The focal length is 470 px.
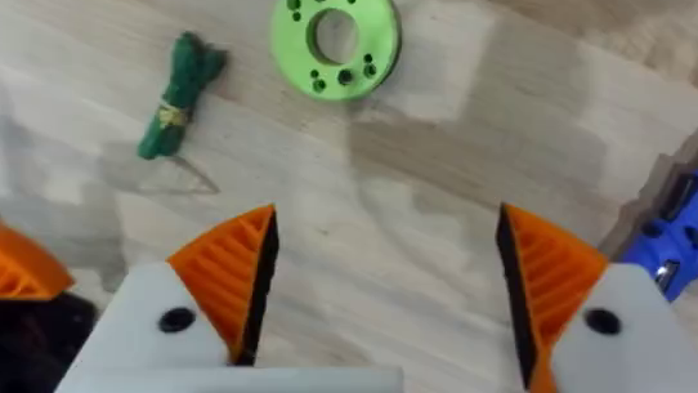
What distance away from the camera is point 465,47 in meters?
0.33

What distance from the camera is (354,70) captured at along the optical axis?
330 millimetres

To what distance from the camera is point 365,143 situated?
366mm

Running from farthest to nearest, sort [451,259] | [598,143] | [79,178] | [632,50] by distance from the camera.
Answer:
[79,178] > [451,259] > [598,143] > [632,50]

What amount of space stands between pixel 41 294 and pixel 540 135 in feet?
1.06

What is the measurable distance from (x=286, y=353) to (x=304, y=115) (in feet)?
0.75

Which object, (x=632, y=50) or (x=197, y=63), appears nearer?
(x=632, y=50)

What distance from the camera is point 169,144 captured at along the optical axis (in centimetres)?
38.2

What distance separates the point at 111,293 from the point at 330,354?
0.22 metres

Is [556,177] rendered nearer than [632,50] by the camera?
No

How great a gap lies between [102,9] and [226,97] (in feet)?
0.38

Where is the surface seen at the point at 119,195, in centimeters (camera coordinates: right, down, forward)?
(-20.1, -0.1, 42.6)

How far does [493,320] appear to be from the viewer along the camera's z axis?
395mm

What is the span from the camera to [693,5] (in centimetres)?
29.2

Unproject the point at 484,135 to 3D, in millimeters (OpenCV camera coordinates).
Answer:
(101, -45, 346)

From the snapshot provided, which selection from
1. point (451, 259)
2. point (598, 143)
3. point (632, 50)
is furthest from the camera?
point (451, 259)

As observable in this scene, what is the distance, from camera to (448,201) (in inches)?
14.48

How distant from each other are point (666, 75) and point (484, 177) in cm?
13.9

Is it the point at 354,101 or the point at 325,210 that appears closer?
the point at 354,101

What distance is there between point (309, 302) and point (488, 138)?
0.692 ft

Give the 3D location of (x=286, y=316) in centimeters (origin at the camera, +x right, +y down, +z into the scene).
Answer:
(-5.6, 10.9, 43.4)

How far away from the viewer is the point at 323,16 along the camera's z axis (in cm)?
33.7

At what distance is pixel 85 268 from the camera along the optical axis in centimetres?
45.9
